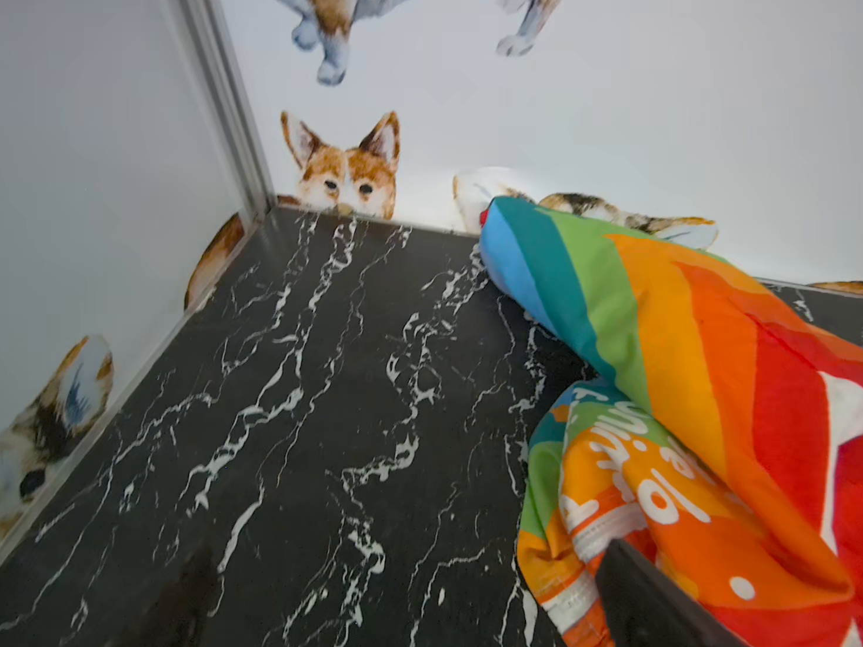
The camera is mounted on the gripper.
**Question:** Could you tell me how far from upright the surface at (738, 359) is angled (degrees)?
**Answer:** 74

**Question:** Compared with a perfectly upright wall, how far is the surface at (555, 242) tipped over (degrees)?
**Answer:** 63

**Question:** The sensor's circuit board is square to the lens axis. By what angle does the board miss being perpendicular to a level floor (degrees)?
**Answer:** 48

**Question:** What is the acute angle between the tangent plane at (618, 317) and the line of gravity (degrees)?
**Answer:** 32

